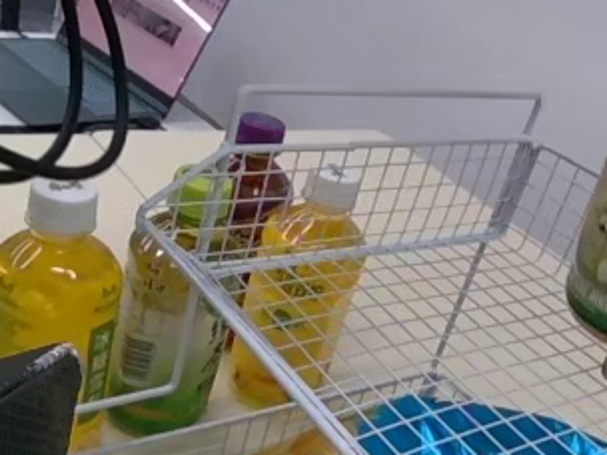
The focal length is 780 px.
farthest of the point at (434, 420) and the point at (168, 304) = The point at (168, 304).
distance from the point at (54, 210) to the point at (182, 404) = 0.150 m.
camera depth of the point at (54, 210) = 0.360 m.
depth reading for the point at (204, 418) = 0.480 m.
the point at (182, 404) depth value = 0.451 m.
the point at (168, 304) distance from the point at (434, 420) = 0.153 m.
